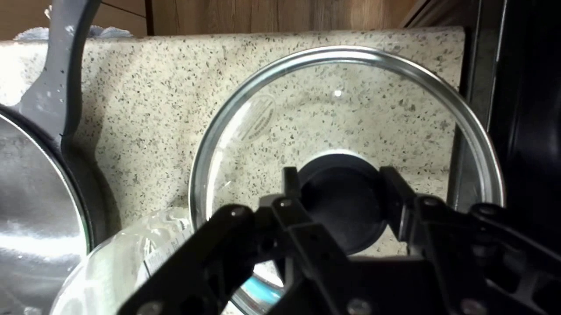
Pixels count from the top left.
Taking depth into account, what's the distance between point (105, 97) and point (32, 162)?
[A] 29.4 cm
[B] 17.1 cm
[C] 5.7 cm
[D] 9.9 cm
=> [D]
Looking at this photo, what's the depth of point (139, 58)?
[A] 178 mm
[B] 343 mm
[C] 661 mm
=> [B]
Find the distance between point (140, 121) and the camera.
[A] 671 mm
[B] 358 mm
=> [B]
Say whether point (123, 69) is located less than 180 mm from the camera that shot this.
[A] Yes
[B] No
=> [B]
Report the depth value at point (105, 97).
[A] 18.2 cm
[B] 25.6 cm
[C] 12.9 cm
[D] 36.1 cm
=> [D]
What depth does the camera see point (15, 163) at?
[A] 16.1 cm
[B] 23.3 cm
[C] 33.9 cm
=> [C]
